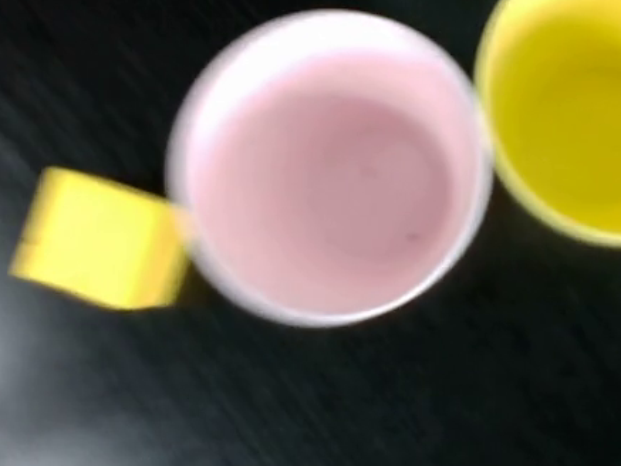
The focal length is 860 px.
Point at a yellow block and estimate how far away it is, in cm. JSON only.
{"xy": [103, 243], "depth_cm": 26.7}
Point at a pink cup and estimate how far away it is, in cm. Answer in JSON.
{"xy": [330, 159], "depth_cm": 29.1}
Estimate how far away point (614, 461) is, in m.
0.295
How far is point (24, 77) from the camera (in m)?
0.301
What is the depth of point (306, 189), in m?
0.289
